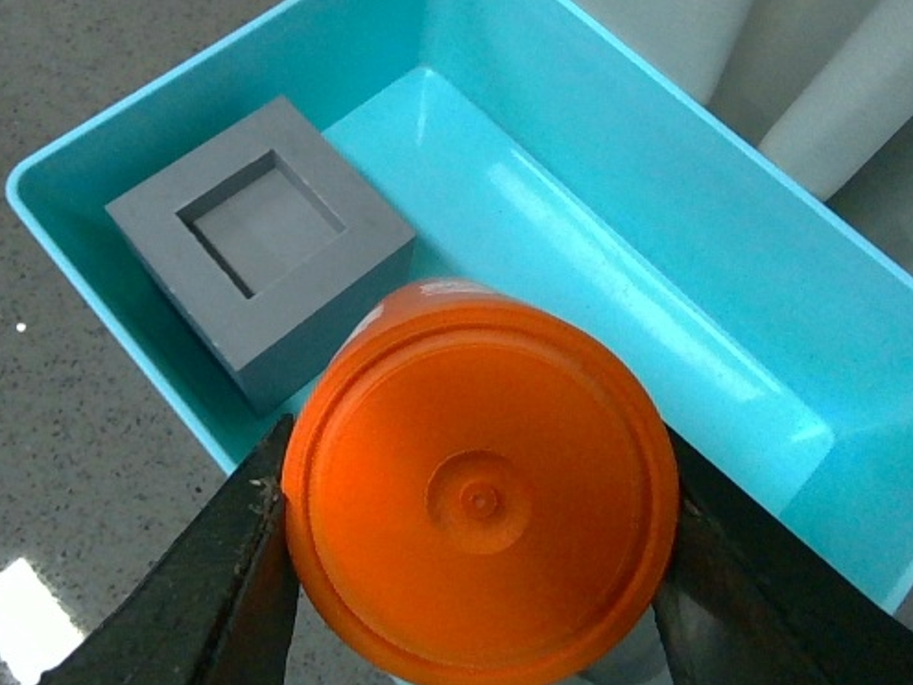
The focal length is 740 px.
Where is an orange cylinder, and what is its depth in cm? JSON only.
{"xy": [480, 480], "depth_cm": 8.4}
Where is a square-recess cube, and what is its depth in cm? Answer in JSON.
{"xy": [259, 231], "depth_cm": 30.9}
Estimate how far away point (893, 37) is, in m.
0.228
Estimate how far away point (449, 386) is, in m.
0.084
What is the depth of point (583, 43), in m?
0.328
